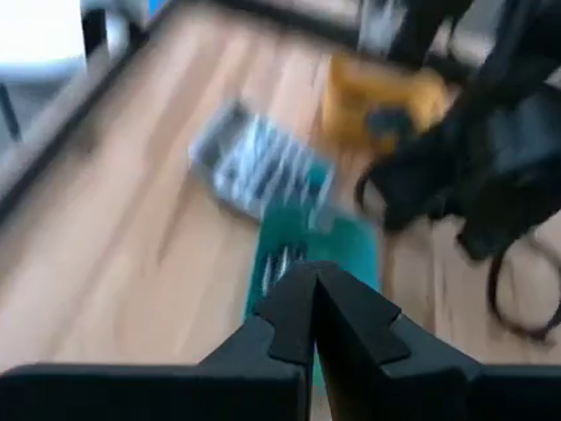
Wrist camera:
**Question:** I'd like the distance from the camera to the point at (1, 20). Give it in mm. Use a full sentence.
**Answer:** The point at (1, 20) sits 849 mm from the camera.

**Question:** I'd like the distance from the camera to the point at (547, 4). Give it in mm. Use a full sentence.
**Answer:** The point at (547, 4) sits 254 mm from the camera.

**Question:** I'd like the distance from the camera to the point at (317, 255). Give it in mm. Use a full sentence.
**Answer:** The point at (317, 255) sits 419 mm from the camera.

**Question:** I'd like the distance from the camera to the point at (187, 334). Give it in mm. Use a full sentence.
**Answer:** The point at (187, 334) sits 360 mm from the camera.

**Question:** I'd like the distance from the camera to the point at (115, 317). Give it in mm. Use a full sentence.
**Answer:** The point at (115, 317) sits 355 mm from the camera.

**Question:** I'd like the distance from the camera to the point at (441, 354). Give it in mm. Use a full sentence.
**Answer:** The point at (441, 354) sits 60 mm from the camera.

